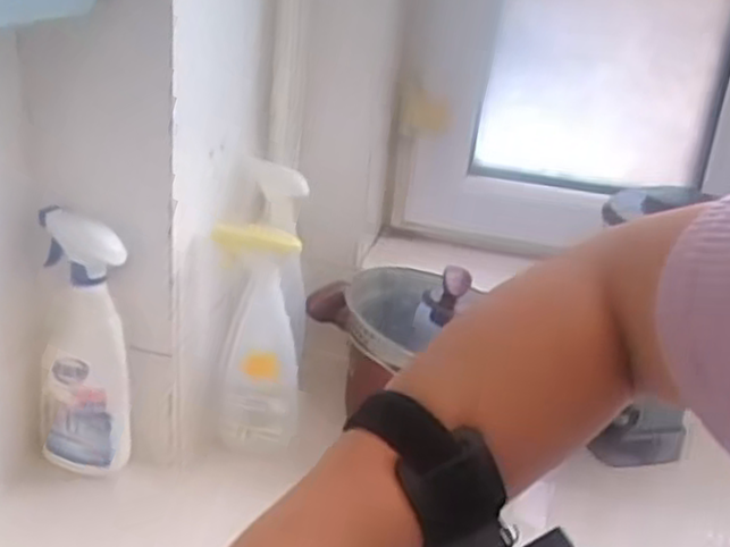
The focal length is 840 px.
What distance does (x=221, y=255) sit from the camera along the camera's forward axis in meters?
0.90

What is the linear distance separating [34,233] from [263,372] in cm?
28.0

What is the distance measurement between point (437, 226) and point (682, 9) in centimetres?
46.7

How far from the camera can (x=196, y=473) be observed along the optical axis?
940 millimetres

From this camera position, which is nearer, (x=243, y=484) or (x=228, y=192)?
(x=243, y=484)

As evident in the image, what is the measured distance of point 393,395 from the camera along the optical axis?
0.33m

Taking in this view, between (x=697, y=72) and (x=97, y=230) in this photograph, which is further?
(x=697, y=72)

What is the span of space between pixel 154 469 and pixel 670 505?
0.55 meters

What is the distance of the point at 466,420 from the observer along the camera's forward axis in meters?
0.32

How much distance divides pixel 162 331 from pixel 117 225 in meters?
0.12

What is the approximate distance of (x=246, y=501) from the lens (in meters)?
0.97

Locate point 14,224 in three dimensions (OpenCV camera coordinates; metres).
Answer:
(-0.340, -0.048, 0.806)

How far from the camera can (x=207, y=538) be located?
96.9cm

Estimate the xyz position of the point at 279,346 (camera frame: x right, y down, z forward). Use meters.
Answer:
(-0.096, 0.083, 0.944)

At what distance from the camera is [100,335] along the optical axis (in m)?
0.84

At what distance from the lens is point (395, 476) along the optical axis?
309 millimetres

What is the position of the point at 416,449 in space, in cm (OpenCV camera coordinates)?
(1.9, 6.6, 31.5)

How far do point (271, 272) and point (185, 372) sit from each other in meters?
0.14

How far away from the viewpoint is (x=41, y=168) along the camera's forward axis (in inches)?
31.78

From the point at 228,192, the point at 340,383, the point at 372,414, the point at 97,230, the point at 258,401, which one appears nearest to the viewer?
the point at 372,414

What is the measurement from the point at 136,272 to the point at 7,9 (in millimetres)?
328

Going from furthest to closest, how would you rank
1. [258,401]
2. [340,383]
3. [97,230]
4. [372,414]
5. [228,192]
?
[340,383] → [228,192] → [258,401] → [97,230] → [372,414]
